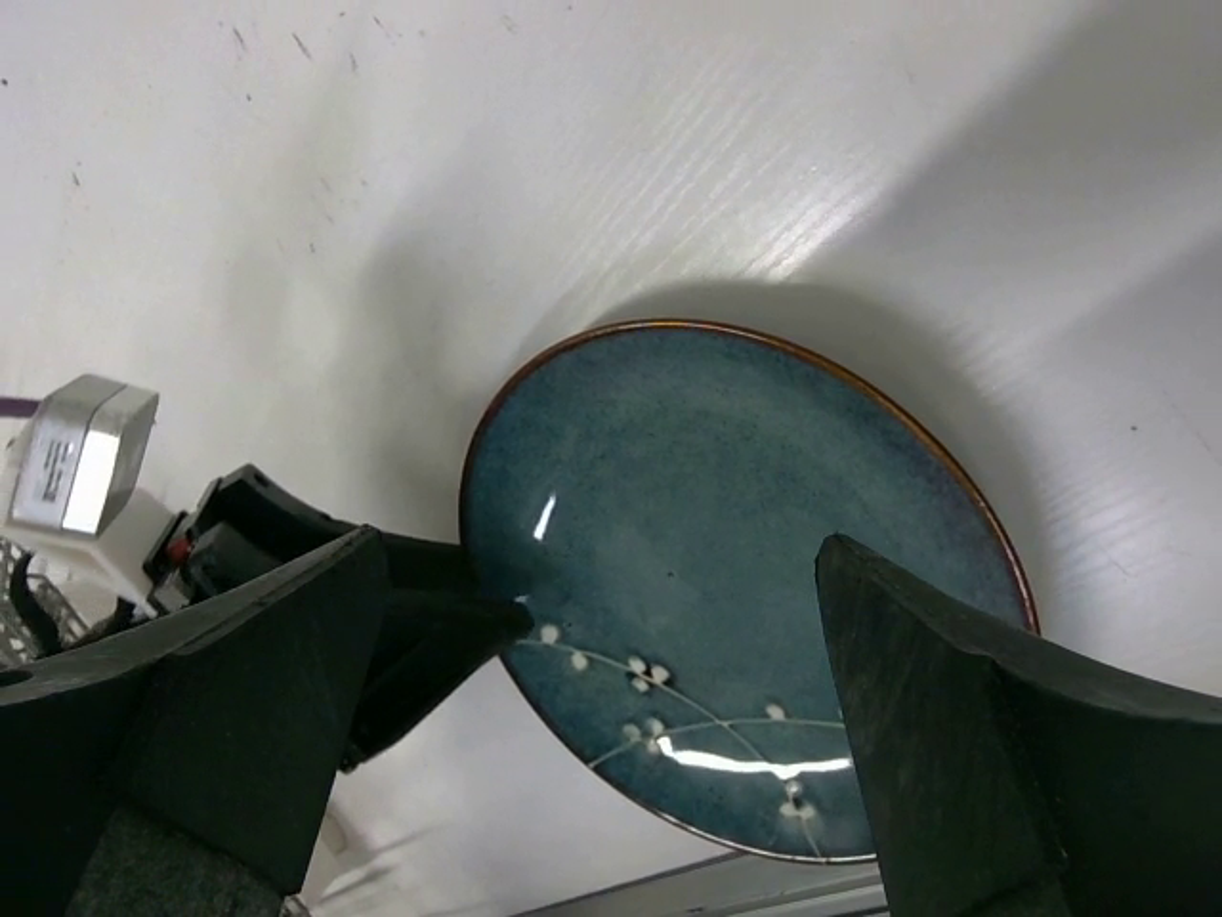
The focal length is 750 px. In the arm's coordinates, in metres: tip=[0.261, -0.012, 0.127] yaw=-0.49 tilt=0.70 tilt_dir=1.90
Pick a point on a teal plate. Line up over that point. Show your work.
Teal plate: pixel (745, 554)
Going straight down, the gripper lands at: (778, 407)
Offset right in the picture: about -0.011 m
Offset up in the picture: about -0.060 m
Picture right, in the arm's axes = (cos(yaw), sin(yaw)) = (cos(-0.49), sin(-0.49)) = (0.882, -0.471)
Picture up, in the arm's axes = (-sin(yaw), cos(yaw)) = (0.471, 0.882)
Move = offset right * picture right + offset up * picture up = -0.011 * (0.882, -0.471) + (-0.060) * (0.471, 0.882) = (-0.038, -0.048) m
Target = tip + move = (0.261, -0.012) + (-0.038, -0.048) = (0.223, -0.060) m
Distance to move = sqrt((-0.038)^2 + (-0.048)^2) = 0.061 m
Already lined up (within 0.02 m)? 0.061 >= 0.02, so no
